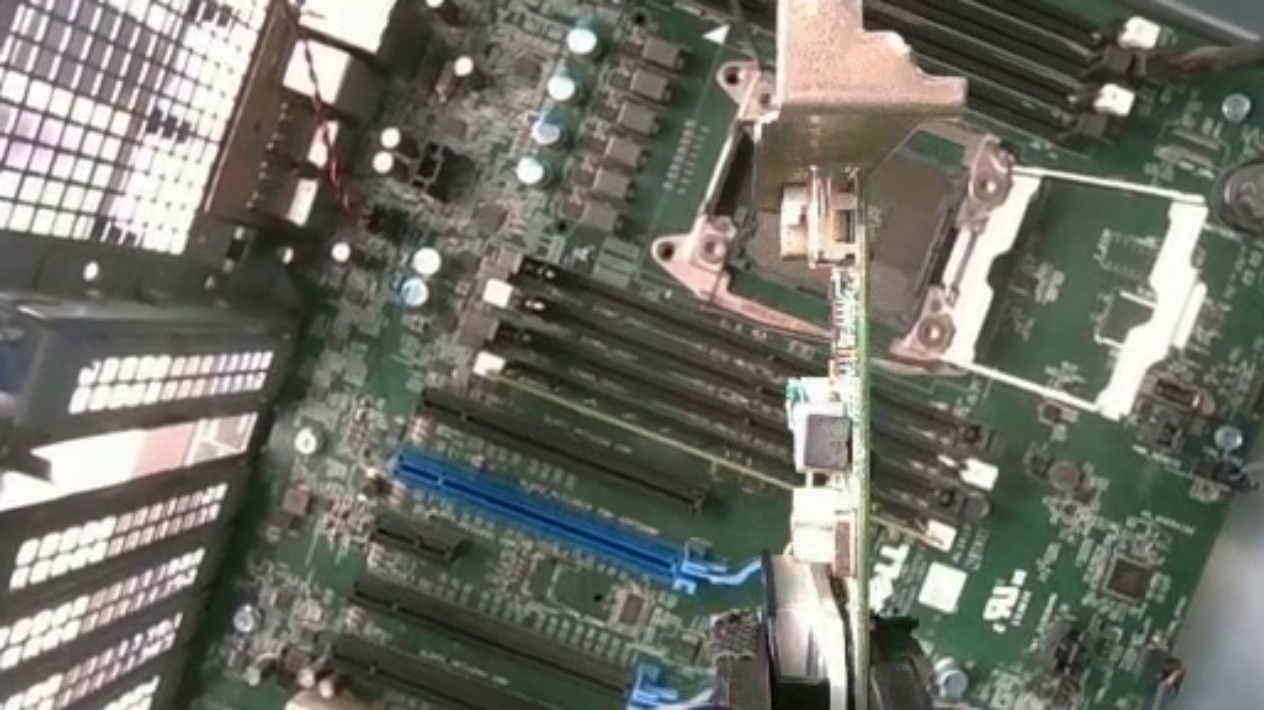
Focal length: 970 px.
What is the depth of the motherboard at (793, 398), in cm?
29.7
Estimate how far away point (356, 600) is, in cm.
28.9
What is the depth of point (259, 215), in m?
0.279
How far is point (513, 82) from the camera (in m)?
0.291
